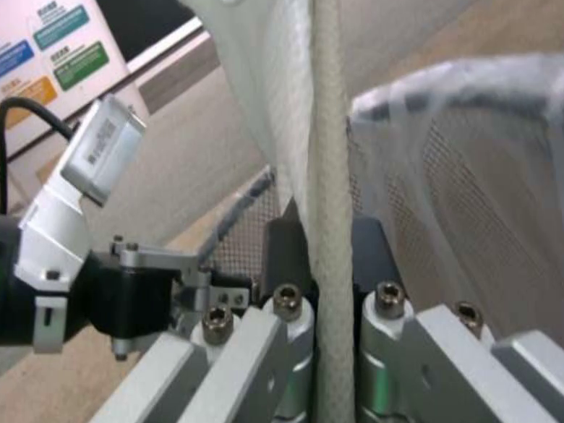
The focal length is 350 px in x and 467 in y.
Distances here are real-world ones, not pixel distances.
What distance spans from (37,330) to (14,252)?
28mm

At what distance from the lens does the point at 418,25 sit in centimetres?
147.2

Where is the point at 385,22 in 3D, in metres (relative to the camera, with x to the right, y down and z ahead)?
(0.507, -0.700, 1.724)

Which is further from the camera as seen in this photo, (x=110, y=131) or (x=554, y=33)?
(x=554, y=33)

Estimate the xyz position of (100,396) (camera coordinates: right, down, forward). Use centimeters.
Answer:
(-36.8, 28.1, 70.5)

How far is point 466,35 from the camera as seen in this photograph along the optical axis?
1176 millimetres

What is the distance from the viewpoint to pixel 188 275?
0.197 meters

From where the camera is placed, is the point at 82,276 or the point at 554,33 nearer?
the point at 82,276

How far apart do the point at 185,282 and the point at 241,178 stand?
41.05 inches

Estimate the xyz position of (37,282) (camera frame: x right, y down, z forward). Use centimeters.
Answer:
(-10.8, 2.4, 15.5)

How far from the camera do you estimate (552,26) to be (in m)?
0.949

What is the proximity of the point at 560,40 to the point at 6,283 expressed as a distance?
1166 mm

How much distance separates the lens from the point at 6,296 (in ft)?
0.499

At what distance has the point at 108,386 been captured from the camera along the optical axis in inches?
28.00

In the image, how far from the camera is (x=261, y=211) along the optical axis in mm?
221

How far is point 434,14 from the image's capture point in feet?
4.843

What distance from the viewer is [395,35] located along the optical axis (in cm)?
152.0

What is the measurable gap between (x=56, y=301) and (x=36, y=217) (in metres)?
0.031

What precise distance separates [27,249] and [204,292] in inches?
3.43

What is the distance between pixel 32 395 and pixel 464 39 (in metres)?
1.454
